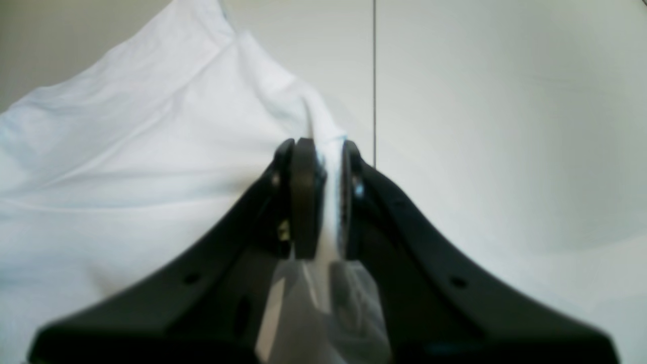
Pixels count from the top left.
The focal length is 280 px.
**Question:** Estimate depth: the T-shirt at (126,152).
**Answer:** 18.3cm

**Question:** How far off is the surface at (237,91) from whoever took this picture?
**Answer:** 17.1cm

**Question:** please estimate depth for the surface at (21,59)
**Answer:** 24.2cm

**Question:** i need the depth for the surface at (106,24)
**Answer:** 23.4cm

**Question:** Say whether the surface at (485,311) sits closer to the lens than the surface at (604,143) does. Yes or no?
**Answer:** yes

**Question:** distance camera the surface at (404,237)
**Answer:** 6.8cm

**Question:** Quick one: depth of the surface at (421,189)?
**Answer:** 15.9cm

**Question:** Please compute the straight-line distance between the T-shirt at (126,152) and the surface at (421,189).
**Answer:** 19.0cm

